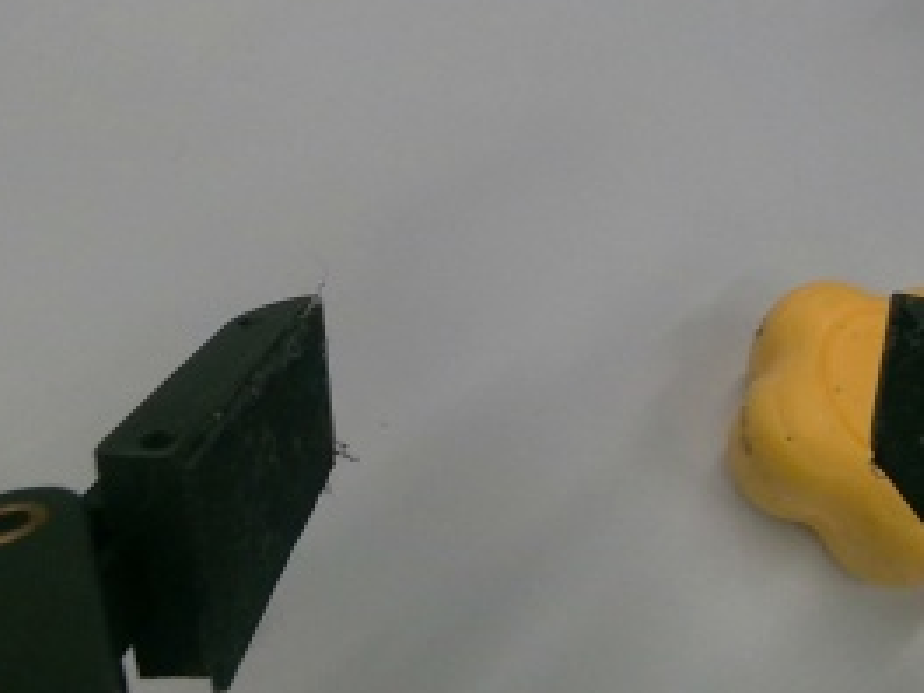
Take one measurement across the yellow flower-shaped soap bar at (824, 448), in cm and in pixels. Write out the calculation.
Actual span ≈ 5.8 cm
Edges: (787, 298), (856, 573)
Apparent span = √((856 - 787)² + (573 - 298)²) = 284 px
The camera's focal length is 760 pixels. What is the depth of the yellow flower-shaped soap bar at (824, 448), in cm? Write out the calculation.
Distance from the camera = focal length · actual span / apparent span = 760 · 5.8 / 284 = 15.5 cm
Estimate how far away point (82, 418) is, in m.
0.179
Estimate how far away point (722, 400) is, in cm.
18.7
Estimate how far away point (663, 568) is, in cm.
16.3
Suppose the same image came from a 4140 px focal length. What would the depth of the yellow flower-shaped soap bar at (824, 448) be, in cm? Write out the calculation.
Distance from the camera = focal length · actual span / apparent span = 4140 · 5.8 / 284 = 84.5 cm
